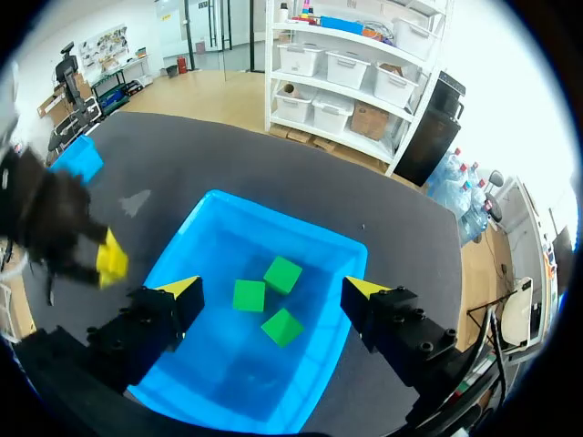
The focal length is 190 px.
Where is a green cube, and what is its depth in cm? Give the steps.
Pixel: (282, 275)
Opposite edges: (268, 267), (294, 282)
Apparent span = √((294 − 268)² + (282 − 267)²) = 30 px
True span ≈ 3.0 cm
Distance from the camera = focal length × true span / apparent span = 190 × 3.0 / 30 = 19.0 cm
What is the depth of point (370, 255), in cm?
23.6
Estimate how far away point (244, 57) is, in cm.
247.1
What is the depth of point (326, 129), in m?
1.37
